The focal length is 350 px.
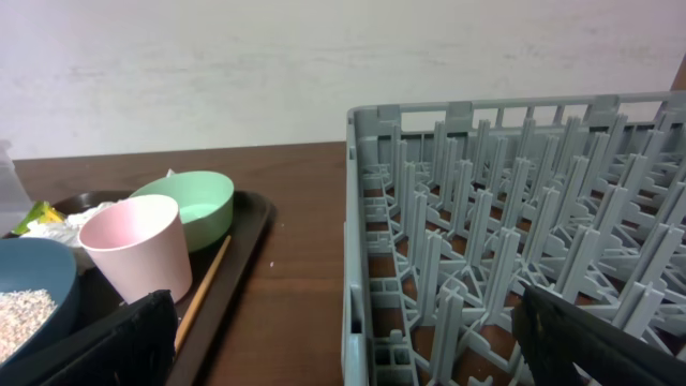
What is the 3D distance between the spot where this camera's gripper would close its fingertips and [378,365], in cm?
17.9

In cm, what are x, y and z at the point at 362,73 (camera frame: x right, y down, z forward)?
(3.7, -19.2, 56.6)

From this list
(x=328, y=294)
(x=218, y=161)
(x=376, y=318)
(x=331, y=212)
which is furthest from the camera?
(x=218, y=161)

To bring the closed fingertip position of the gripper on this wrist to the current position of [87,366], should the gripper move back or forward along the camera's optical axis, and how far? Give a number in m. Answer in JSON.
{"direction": "back", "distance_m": 0.029}

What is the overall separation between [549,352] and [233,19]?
1.898 feet

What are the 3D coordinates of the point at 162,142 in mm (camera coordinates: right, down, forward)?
(-322, -90, 627)

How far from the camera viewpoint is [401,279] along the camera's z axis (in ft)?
1.061

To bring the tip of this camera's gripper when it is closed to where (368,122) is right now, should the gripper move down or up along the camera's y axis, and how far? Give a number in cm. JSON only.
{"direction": "up", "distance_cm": 12.6}

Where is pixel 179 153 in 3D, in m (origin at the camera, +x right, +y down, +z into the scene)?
(-0.286, -0.067, 0.617)

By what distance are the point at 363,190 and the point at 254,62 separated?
0.931ft

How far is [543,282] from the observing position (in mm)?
294

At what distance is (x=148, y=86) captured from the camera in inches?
22.67

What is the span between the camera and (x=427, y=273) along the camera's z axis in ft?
0.860

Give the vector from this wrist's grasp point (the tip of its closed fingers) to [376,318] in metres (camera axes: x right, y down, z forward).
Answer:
(0.031, 0.072, 0.195)

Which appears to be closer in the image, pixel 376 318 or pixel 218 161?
pixel 376 318

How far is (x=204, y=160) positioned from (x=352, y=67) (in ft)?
0.955

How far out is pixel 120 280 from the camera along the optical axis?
272 mm

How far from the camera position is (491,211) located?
41.1 centimetres

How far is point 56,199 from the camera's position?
49.7cm

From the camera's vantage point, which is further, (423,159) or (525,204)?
(423,159)

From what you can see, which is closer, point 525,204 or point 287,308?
point 287,308

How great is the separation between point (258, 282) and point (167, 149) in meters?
0.418

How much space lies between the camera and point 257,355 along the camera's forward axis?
0.873 feet

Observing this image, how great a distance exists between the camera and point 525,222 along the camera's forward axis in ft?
1.249

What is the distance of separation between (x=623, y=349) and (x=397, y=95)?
0.557 metres

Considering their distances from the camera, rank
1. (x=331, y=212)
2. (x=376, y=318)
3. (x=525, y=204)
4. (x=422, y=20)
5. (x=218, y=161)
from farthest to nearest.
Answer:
(x=218, y=161) > (x=422, y=20) > (x=331, y=212) > (x=525, y=204) > (x=376, y=318)

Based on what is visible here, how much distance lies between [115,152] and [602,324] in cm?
74.2
